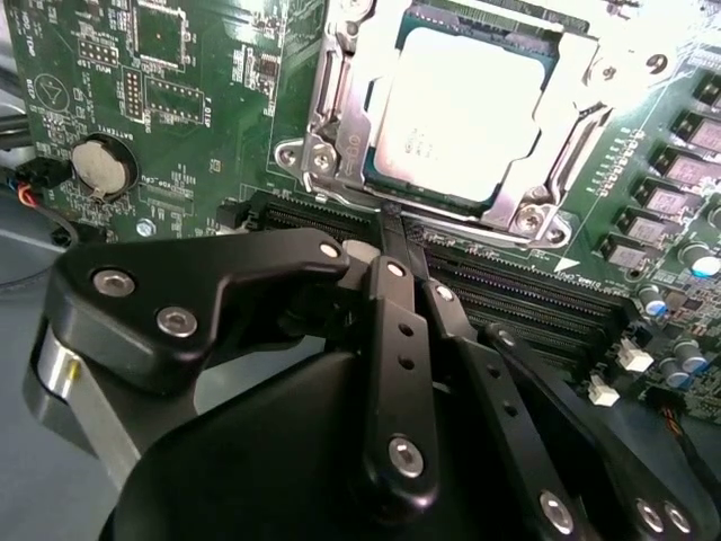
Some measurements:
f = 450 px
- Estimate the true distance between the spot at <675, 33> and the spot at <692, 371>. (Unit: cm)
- 11.7 cm
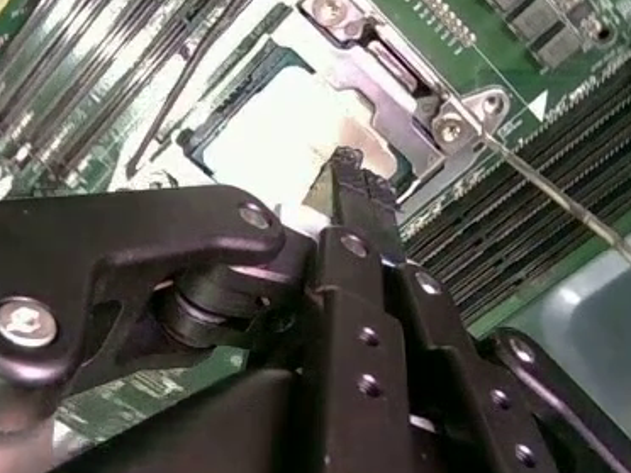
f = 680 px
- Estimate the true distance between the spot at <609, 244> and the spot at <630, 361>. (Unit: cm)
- 4.0 cm
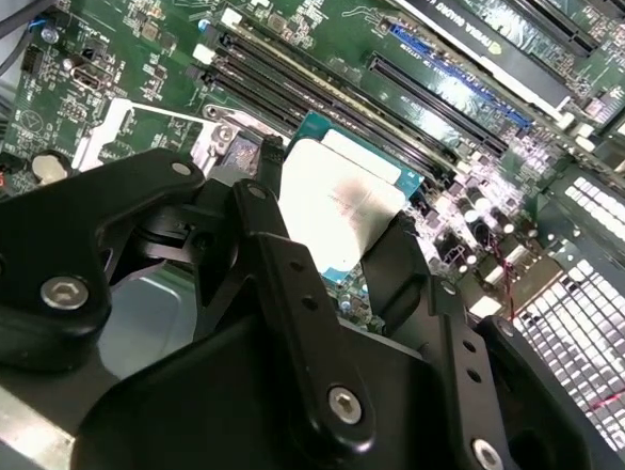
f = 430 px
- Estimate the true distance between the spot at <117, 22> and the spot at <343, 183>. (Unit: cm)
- 15.4 cm
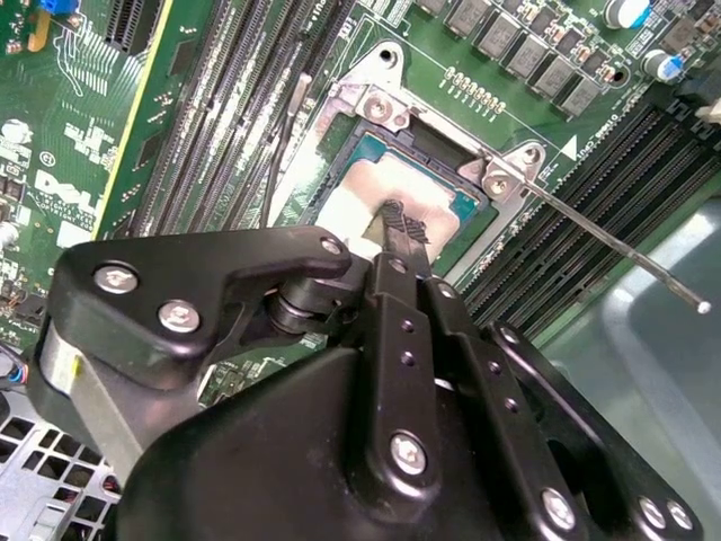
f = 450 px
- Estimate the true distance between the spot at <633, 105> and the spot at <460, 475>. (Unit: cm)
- 12.6 cm
